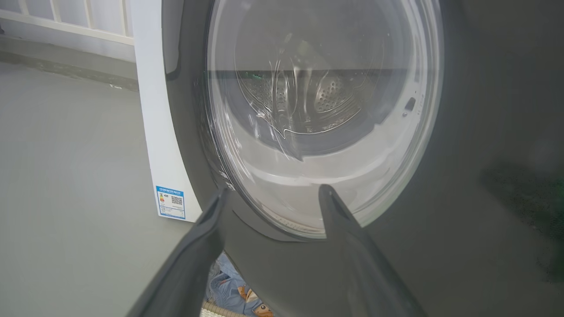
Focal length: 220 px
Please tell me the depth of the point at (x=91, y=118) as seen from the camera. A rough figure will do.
Maybe 34 in.

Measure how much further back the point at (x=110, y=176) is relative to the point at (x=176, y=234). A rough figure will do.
It's 4 in deeper.

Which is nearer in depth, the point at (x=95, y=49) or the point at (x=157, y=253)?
The point at (x=157, y=253) is closest.

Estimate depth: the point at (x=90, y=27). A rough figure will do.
The depth is 40 in.

